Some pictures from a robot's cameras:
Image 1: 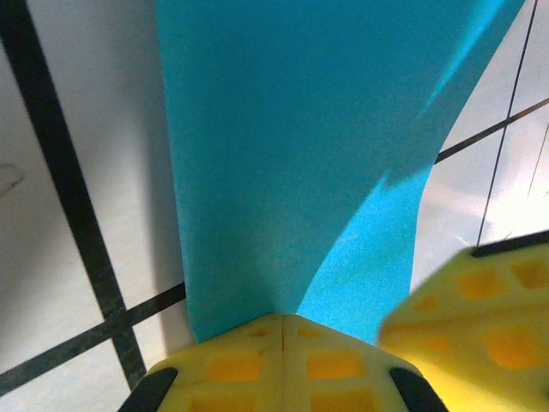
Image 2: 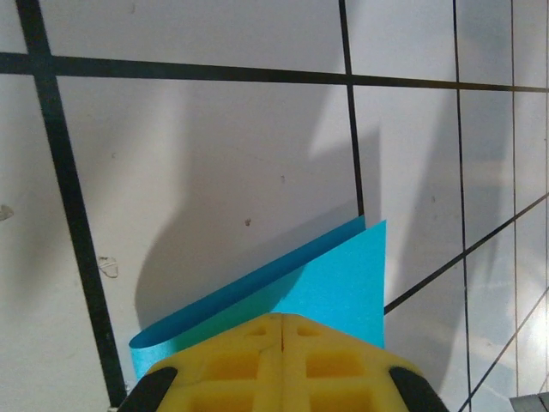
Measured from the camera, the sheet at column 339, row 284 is 11.8 cm away.
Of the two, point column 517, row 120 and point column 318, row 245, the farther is point column 517, row 120.
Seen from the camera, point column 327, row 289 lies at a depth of 11.5 cm.
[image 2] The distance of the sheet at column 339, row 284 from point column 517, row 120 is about 24.2 cm.
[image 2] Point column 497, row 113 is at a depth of 23.5 cm.
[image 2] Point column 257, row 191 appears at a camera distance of 10.3 cm.
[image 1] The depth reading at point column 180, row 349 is 7.4 cm.
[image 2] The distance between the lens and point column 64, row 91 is 7.0 cm.
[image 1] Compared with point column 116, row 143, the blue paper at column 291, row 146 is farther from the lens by 2.4 cm.
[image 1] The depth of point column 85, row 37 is 4.5 cm.
